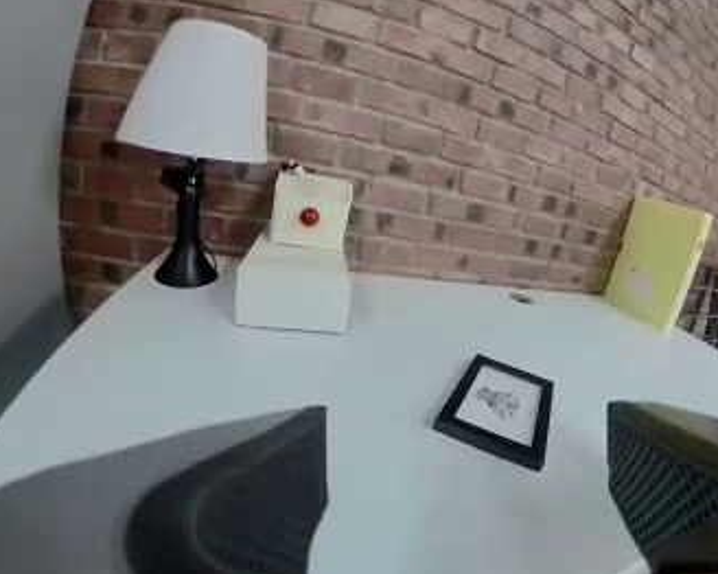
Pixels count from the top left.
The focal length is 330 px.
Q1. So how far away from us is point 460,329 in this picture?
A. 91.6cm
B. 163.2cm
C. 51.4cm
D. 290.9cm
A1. C

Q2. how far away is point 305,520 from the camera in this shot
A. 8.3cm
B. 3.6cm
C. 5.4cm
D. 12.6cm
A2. A

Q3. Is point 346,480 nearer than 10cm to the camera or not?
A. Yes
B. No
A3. B

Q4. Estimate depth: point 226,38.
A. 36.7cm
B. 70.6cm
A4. A

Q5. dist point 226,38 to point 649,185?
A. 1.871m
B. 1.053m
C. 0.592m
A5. B

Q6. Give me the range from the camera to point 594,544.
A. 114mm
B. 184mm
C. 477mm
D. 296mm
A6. B

